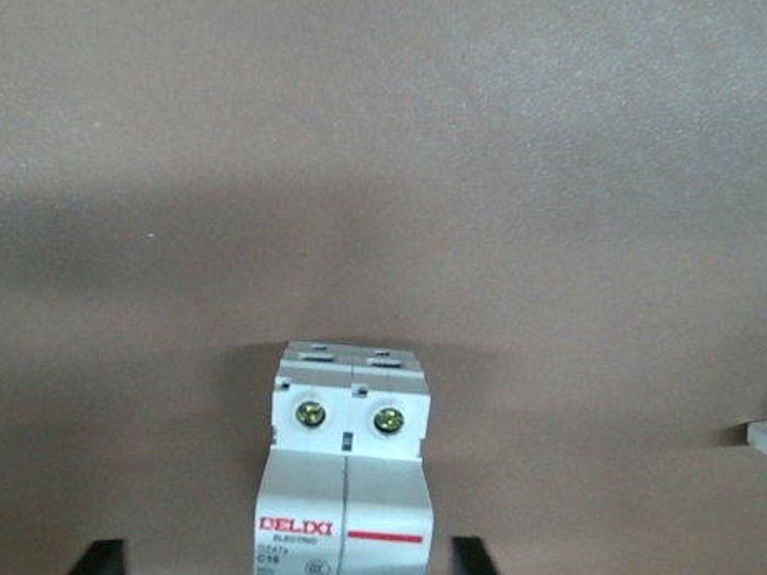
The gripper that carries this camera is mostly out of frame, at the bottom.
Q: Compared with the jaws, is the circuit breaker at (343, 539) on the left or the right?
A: Hmm, right.
